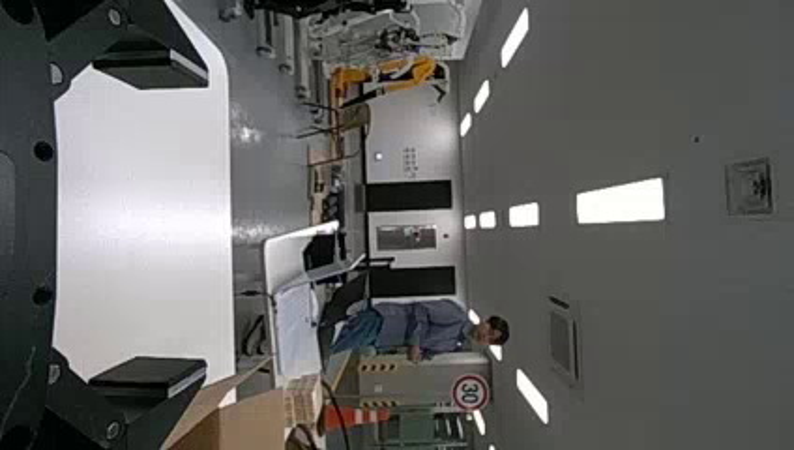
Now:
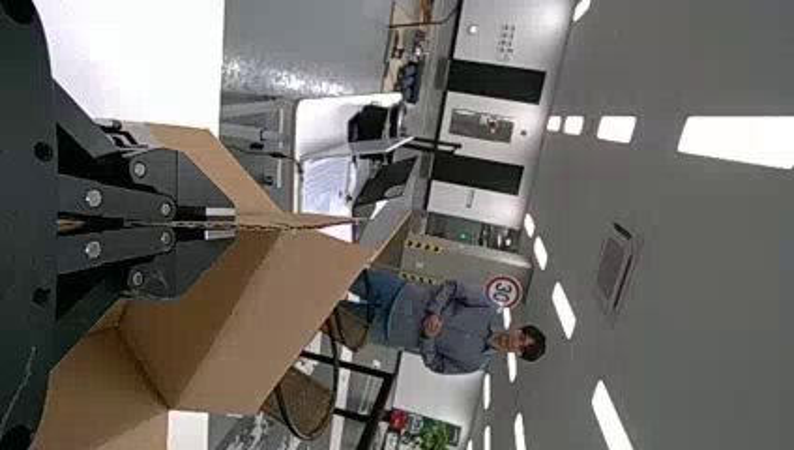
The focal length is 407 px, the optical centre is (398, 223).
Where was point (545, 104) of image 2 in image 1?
[458, 206]
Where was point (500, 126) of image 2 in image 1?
[424, 234]
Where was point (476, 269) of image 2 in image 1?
[436, 377]
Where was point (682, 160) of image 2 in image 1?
[584, 230]
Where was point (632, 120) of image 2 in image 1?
[534, 206]
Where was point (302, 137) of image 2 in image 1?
[270, 273]
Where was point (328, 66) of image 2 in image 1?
[260, 210]
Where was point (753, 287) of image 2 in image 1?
[679, 322]
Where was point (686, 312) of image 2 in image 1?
[637, 361]
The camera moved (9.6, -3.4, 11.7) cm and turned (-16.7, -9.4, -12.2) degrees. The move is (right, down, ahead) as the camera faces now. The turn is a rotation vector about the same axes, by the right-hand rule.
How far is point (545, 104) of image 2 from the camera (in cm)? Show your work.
In image 1: (458, 206)
Lens distortion: small
Corrected for the turn = (458, 206) rotated by (16.7, 9.4, 12.2) degrees = (550, 102)
Parallax in x = 550 − 545 = 5 px, too small to triangulate
Depth by eye ≈ 765.3 cm
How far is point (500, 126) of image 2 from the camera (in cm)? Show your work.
In image 1: (424, 234)
Lens distortion: small
Corrected for the turn = (424, 234) rotated by (16.7, 9.4, 12.2) degrees = (504, 125)
Parallax in x = 504 − 500 = 4 px, too small to triangulate
Depth by eye ≈ 786.5 cm
